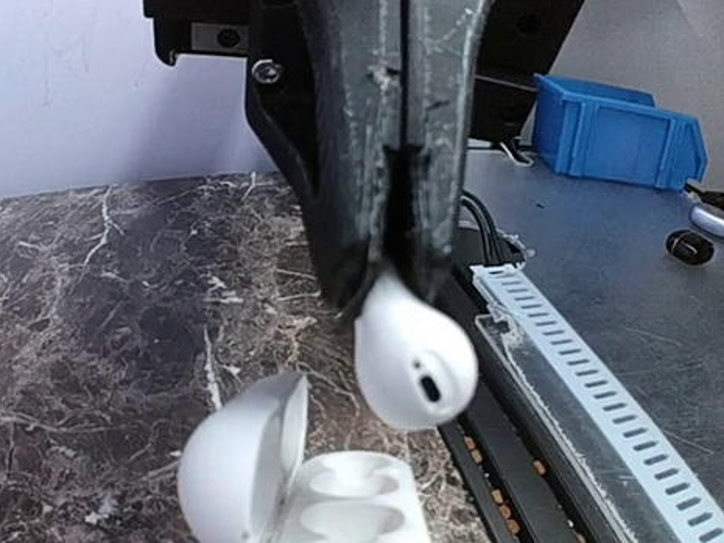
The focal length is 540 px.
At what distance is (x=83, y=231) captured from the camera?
46.1 centimetres

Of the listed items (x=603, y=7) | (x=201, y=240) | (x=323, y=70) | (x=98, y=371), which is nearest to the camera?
(x=323, y=70)

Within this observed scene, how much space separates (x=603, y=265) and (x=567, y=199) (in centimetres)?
16.2

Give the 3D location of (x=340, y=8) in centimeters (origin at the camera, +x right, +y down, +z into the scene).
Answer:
(-0.3, -3.4, 6.4)

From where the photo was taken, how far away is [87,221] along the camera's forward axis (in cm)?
47.8

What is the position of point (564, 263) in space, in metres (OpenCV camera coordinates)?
(0.175, -0.008, 0.441)

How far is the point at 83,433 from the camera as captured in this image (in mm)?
246

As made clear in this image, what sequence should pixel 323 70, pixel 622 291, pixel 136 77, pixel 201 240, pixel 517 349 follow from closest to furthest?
pixel 323 70, pixel 517 349, pixel 622 291, pixel 201 240, pixel 136 77

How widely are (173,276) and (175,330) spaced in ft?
0.244

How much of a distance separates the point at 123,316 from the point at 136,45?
0.398 meters

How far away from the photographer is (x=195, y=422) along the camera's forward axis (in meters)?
0.262

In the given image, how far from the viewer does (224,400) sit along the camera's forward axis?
27.9cm

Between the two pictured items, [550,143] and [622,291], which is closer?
[622,291]

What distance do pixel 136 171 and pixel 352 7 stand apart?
658 mm

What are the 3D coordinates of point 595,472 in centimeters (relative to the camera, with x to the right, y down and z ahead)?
(12.0, 10.0, 24.1)

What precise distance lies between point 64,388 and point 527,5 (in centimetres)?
29.8

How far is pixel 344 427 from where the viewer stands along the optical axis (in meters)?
0.269

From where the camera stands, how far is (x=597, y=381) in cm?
30.4

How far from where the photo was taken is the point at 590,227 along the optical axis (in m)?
0.518

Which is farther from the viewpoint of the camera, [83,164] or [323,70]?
[83,164]

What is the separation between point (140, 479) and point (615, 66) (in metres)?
1.048

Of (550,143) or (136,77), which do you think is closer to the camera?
(136,77)

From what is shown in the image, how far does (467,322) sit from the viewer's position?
14.08 inches
